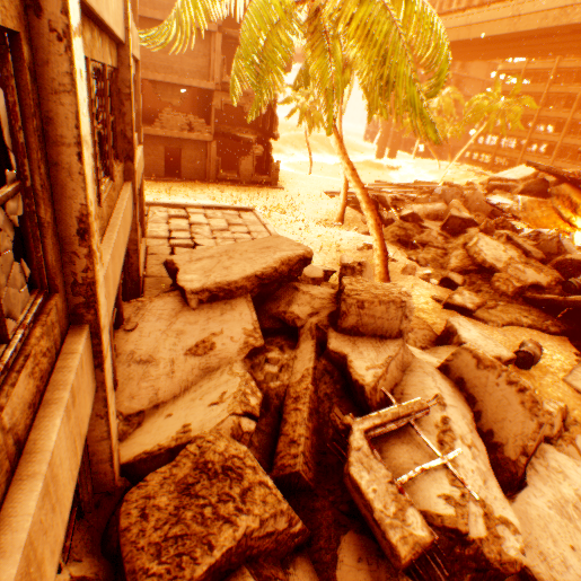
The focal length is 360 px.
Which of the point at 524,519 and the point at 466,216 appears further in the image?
the point at 466,216

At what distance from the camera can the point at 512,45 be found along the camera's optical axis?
139 feet

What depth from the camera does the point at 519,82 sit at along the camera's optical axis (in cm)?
3936

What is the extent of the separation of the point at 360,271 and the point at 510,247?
927 centimetres

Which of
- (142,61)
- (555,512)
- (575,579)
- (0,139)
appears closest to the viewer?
(0,139)

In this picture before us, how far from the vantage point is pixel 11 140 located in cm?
199

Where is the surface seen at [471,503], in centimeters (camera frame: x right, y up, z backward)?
(192, -226, -394)

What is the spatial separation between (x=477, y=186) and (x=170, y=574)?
43.1m

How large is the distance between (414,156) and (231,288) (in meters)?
70.8

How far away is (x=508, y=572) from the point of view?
376cm

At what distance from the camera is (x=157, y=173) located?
78.8 ft

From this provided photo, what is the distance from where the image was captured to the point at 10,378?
1840 mm

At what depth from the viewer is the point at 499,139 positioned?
5566 cm

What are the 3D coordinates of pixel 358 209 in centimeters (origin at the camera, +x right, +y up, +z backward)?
(421, 511, -2213)

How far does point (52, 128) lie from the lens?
2.24m

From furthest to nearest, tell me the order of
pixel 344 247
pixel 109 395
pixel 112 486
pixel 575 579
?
pixel 344 247 > pixel 575 579 > pixel 112 486 > pixel 109 395

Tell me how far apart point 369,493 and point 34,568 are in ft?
9.46

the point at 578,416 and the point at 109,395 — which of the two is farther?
the point at 578,416

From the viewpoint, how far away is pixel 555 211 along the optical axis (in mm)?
22507

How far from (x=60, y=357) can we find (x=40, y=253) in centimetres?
74

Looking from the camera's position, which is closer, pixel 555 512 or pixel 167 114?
pixel 555 512

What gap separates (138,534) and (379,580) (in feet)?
7.53

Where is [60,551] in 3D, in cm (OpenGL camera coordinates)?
(-129, -145, -212)
